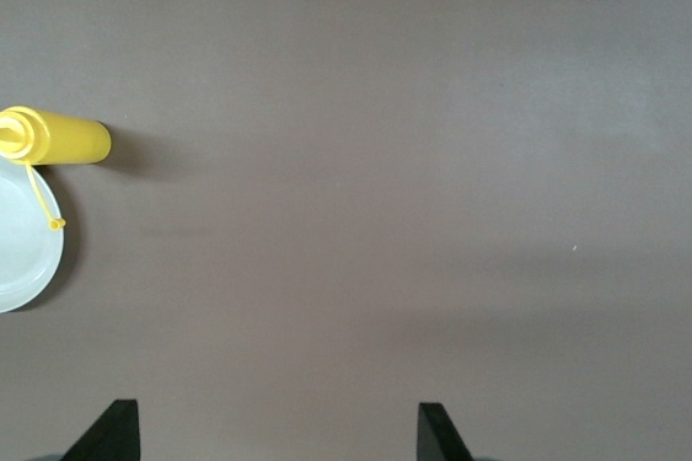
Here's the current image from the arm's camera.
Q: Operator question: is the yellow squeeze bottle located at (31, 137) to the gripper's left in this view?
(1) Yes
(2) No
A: 1
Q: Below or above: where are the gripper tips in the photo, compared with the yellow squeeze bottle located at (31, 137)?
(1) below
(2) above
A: 1
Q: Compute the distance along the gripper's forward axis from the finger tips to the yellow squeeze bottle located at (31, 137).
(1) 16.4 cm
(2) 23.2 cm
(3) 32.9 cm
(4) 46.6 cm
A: 2
